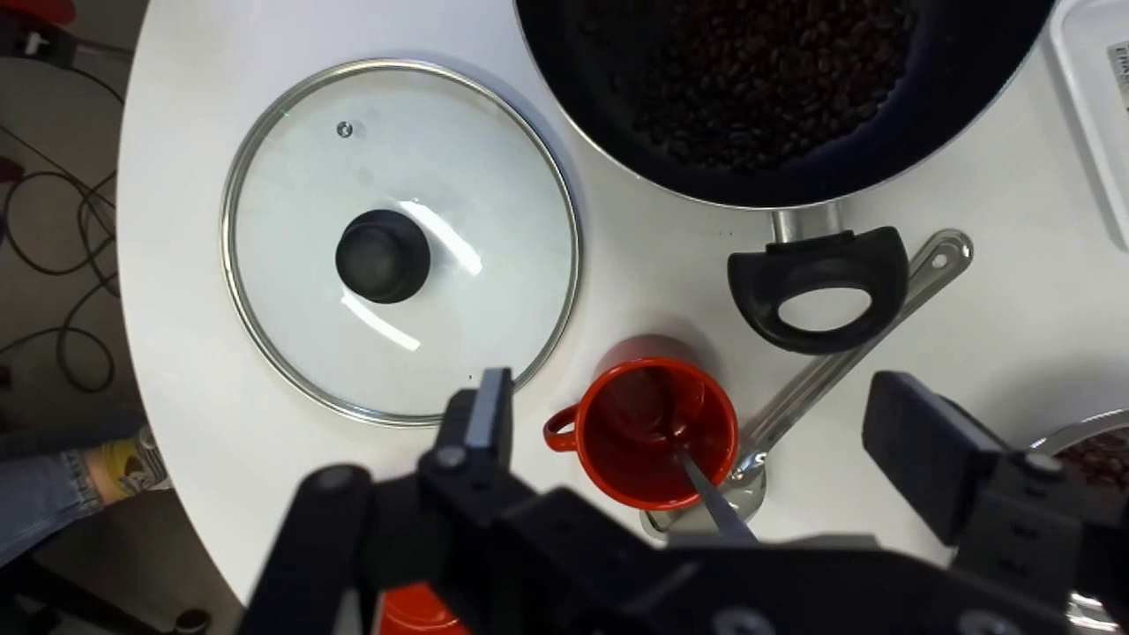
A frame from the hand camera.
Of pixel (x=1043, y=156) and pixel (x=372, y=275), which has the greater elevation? Pixel (x=372, y=275).
